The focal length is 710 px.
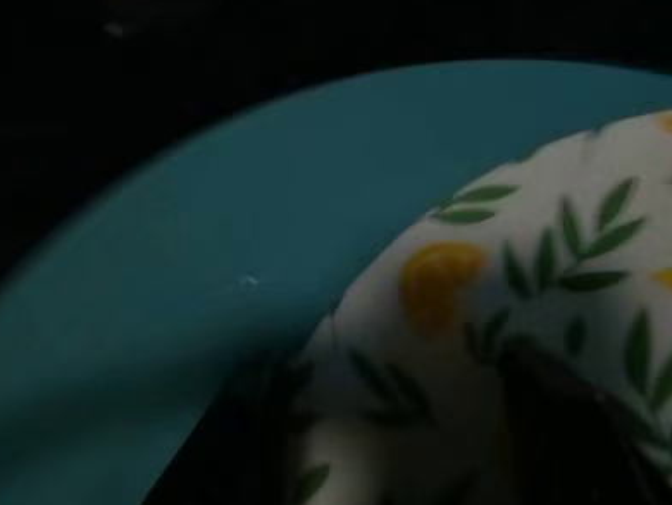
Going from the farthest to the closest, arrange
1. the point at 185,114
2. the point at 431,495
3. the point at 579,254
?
the point at 185,114
the point at 579,254
the point at 431,495

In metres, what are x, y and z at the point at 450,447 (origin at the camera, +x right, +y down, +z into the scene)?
(0.017, 0.029, 0.106)

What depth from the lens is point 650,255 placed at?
12.3 centimetres

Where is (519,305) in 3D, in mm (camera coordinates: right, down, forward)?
(31, 9, 119)

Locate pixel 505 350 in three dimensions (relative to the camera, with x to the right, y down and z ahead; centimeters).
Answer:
(2.7, 1.6, 11.1)

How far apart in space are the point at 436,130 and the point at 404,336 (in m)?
0.050

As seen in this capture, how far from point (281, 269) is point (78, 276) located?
0.127 ft

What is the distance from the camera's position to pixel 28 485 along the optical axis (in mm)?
113

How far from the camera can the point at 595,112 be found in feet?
0.467

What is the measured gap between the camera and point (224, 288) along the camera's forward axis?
0.135 m

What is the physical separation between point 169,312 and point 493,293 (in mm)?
59

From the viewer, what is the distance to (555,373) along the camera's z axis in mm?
99

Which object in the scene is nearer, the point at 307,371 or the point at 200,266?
the point at 307,371

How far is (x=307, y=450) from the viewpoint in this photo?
0.107m

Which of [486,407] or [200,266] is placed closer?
[486,407]

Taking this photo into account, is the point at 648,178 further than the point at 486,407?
Yes

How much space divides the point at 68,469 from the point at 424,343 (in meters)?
0.062

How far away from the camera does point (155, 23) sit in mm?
215

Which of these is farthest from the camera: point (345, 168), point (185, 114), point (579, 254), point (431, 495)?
point (185, 114)

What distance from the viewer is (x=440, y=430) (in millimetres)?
108

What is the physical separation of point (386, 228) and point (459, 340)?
1.41 inches

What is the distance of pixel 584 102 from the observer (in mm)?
144
